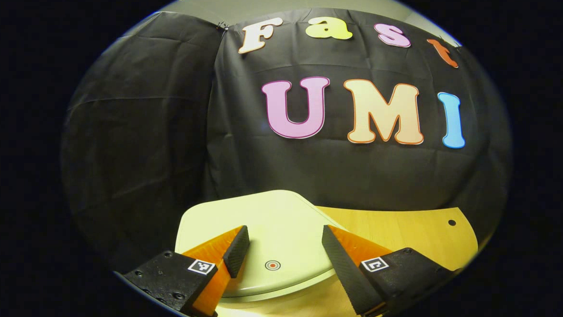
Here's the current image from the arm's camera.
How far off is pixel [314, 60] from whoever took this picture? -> 20.1 inches.
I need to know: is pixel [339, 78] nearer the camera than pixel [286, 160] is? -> Yes.
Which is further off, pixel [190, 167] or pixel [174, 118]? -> Pixel [190, 167].
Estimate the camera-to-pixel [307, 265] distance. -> 4.3 inches.
